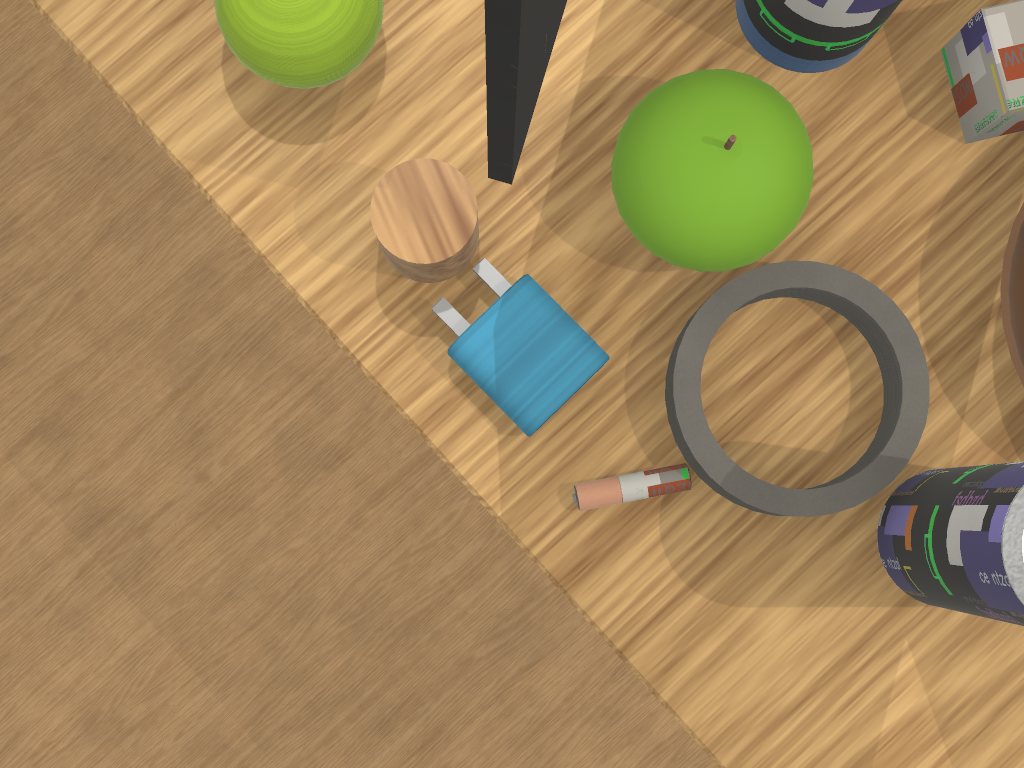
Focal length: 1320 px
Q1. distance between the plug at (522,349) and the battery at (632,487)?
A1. ~6.8 centimeters.

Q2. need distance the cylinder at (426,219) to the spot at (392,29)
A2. ~9.7 centimeters.

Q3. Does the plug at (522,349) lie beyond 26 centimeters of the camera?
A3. Yes.

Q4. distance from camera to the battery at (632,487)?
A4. ~50.1 centimeters.

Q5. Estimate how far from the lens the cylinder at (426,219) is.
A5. ~47.9 centimeters.

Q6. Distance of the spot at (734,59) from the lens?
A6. ~52.8 centimeters.

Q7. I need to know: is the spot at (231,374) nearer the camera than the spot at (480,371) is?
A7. No.

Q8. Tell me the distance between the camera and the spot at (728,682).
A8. ~50.5 centimeters.

